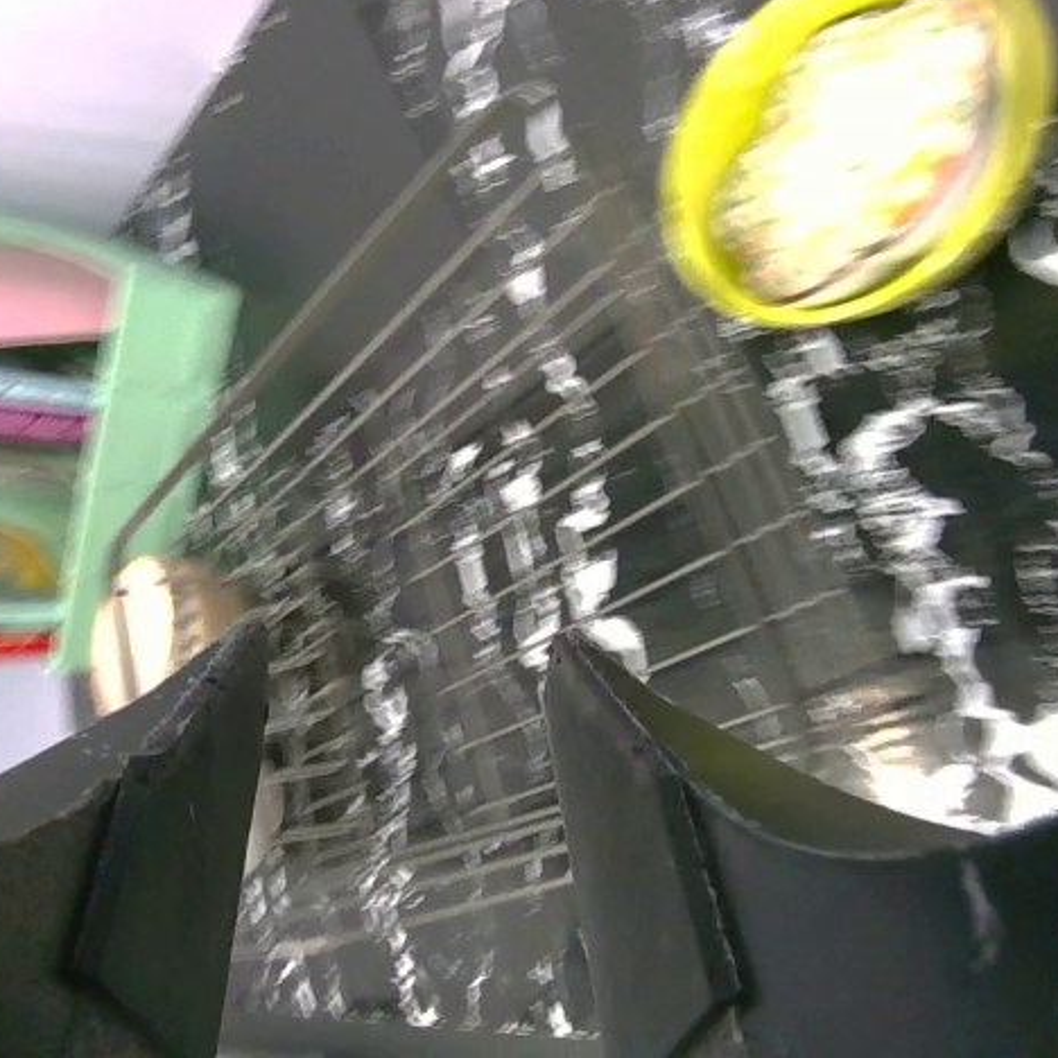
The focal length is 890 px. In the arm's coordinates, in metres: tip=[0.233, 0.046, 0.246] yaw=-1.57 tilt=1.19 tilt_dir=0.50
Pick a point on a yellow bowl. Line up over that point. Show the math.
Yellow bowl: at (724, 107)
Where the gripper would land: (937, 614)
Offset right in the image: about -0.036 m
Offset up in the image: about 0.176 m
Image right, in the arm's axes = (cos(yaw), sin(yaw)) = (cos(-1.57), sin(-1.57)) = (0.001, -1.000)
Image up, in the arm's axes = (-sin(yaw), cos(yaw)) = (1.000, 0.001)
Move = offset right * image right + offset up * image up = -0.036 * (0.001, -1.000) + 0.176 * (1.000, 0.001) = (0.176, 0.036) m
New position = tip + move = (0.233, 0.046) + (0.176, 0.036) = (0.409, 0.082) m
Length of the move = sqrt(0.176^2 + 0.036^2) = 0.180 m
Lined up before moving (within 0.02 m)? 0.180 >= 0.02, so no
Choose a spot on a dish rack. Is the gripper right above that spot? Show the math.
Dish rack: at (532, 460)
Where the gripper would land: (937, 614)
Offset right in the image: about -0.180 m
Offset up in the image: about 0.076 m
Image right, in the arm's axes = (cos(yaw), sin(yaw)) = (cos(-1.57), sin(-1.57)) = (0.001, -1.000)
Image up, in the arm's axes = (-sin(yaw), cos(yaw)) = (1.000, 0.001)
Move = offset right * image right + offset up * image up = -0.180 * (0.001, -1.000) + 0.076 * (1.000, 0.001) = (0.076, 0.180) m
New position = tip + move = (0.233, 0.046) + (0.076, 0.180) = (0.309, 0.226) m
Length of the move = sqrt(0.076^2 + 0.180^2) = 0.195 m
Lined up (within 0.02 m)? 0.195 >= 0.02, so no
